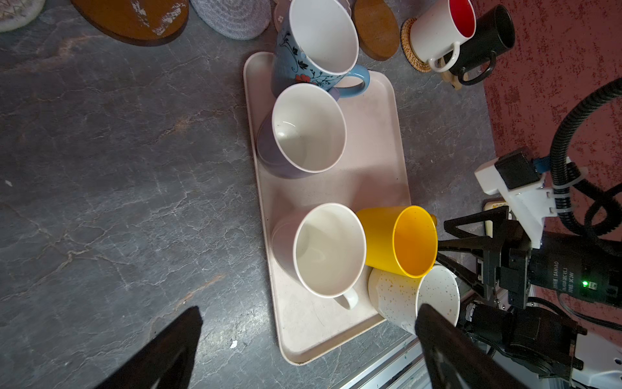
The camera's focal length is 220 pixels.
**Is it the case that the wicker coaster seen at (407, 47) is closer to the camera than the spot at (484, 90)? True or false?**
True.

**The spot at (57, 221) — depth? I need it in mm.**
198 millimeters.

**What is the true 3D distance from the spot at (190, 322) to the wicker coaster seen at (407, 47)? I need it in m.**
0.537 meters.

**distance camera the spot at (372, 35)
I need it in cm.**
38.7 centimeters.

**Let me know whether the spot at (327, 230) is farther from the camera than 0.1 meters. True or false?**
True.

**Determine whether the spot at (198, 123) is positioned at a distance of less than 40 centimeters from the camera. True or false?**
True.

